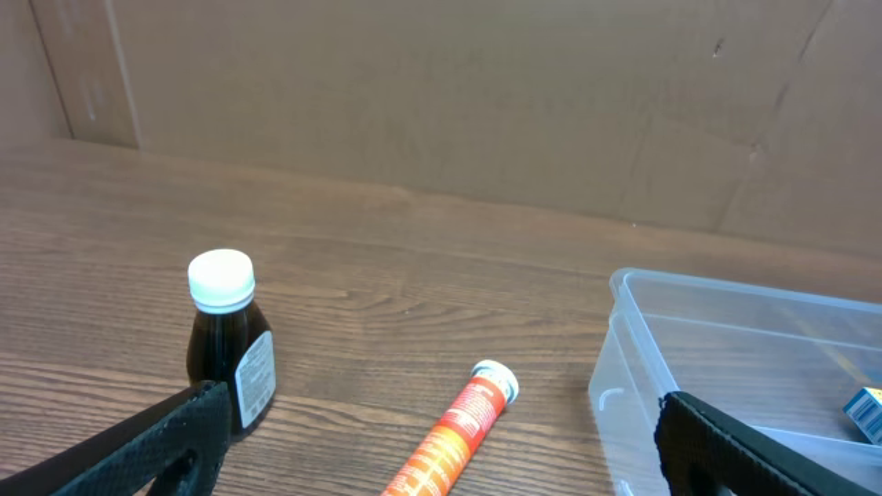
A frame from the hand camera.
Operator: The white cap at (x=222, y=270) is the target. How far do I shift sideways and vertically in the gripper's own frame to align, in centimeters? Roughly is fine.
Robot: left: 11, down: 3
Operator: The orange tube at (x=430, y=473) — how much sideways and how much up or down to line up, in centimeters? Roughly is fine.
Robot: left: 1, down: 13
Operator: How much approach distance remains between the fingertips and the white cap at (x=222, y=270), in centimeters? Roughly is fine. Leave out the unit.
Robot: 12
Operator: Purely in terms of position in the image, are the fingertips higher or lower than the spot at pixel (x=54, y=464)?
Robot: higher
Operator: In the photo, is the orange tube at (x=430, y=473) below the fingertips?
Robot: yes
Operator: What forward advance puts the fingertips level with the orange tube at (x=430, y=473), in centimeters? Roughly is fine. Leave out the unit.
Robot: 8
